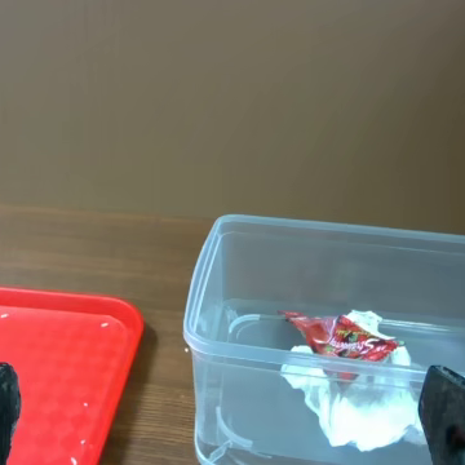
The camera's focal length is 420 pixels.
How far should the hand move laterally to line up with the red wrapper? right by 0.093 m
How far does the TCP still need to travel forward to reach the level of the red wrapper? around 0.199 m
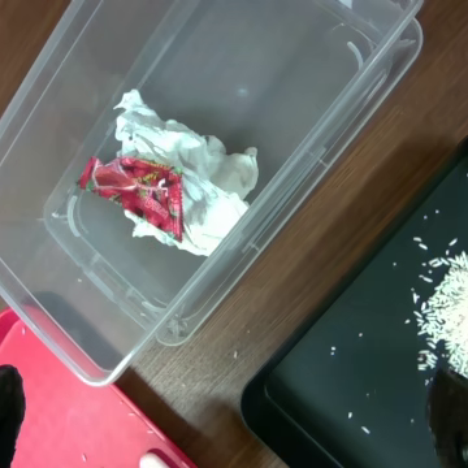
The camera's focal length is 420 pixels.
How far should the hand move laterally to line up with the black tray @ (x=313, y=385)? right by 0.069 m
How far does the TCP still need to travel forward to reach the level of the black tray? around 0.180 m
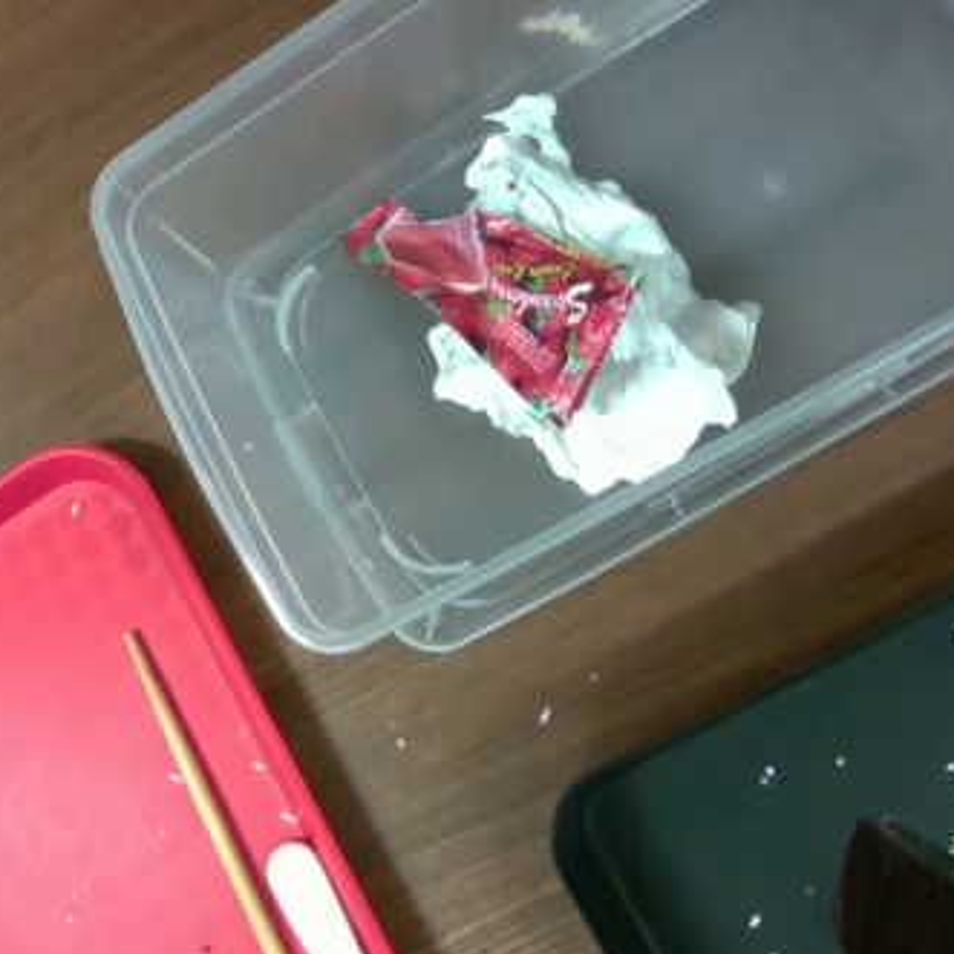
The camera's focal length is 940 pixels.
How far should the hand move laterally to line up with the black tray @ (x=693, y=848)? right by 0.109 m
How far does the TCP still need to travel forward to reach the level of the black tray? around 0.183 m
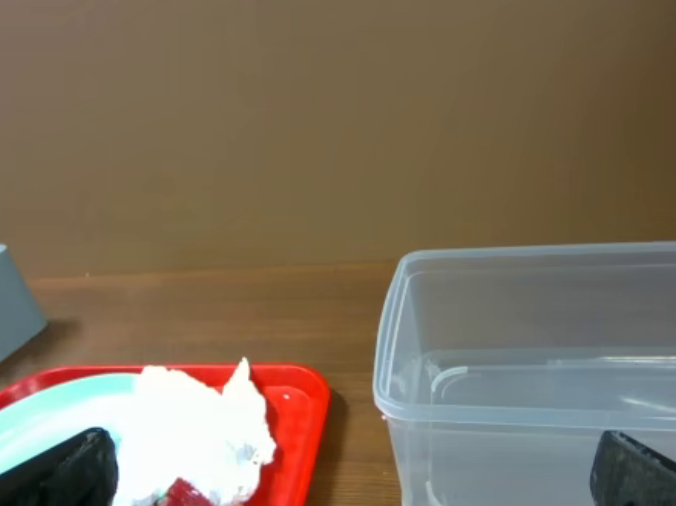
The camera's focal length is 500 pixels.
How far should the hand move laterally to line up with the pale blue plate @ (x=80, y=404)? left by 0.231 m
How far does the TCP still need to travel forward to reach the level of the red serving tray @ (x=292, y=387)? around 0.262 m
